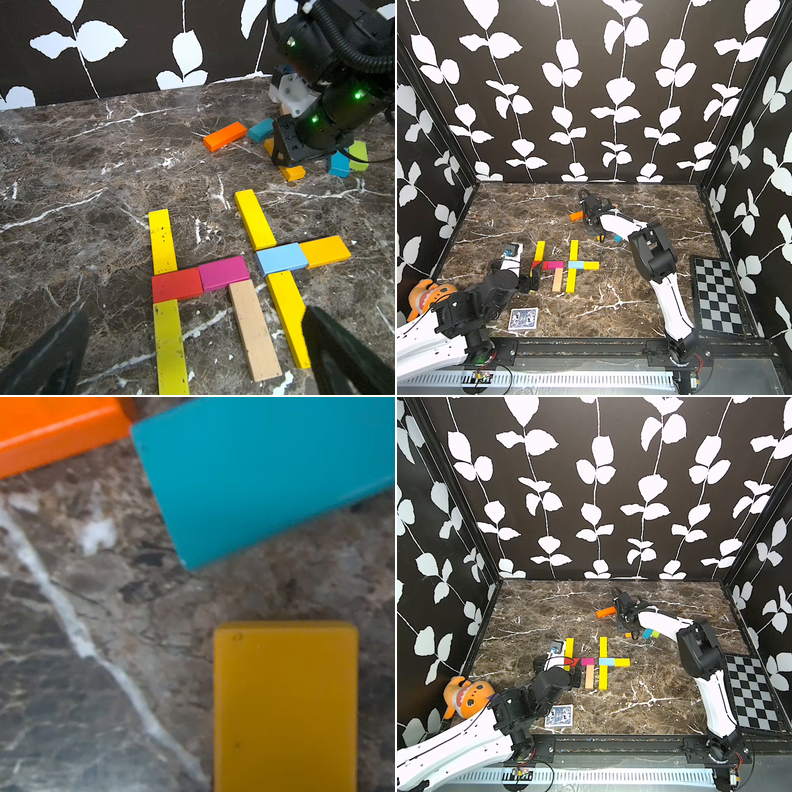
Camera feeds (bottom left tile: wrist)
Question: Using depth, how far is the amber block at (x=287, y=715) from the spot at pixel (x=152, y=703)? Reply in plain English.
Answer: Estimated: 3 cm.

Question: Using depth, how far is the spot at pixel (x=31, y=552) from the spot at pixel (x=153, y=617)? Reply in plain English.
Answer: Estimated: 3 cm.

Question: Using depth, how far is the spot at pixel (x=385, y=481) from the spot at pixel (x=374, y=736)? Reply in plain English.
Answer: Estimated: 6 cm.

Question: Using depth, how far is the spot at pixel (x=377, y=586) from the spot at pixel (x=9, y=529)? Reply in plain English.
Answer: Estimated: 9 cm.

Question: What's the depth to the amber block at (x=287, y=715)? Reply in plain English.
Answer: 8 cm.

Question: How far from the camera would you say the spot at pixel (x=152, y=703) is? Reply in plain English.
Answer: Somewhere near 10 cm.

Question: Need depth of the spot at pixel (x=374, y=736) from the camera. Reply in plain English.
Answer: It's 9 cm away.

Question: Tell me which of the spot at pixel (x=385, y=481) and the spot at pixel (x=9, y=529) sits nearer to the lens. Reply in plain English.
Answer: The spot at pixel (x=385, y=481), I think.

